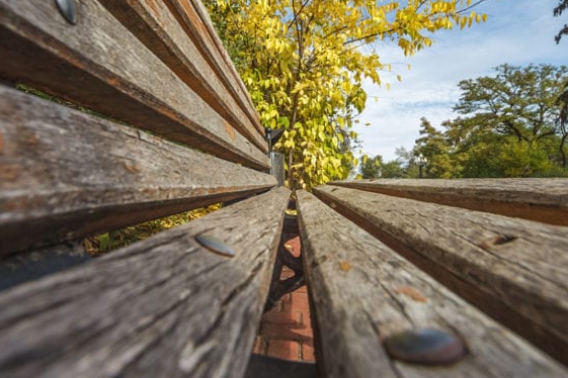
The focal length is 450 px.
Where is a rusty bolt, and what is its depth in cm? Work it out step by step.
Position in the image: (425, 346)
Opposite edges: (383, 344), (467, 349)
Size in the image = √((467 − 383)² + (349 − 344)²) = 84 px
Actual size ≈ 2.1 cm
Depth = focal length × actual size / size in the image = 450 × 2.1 / 84 = 11.2 cm
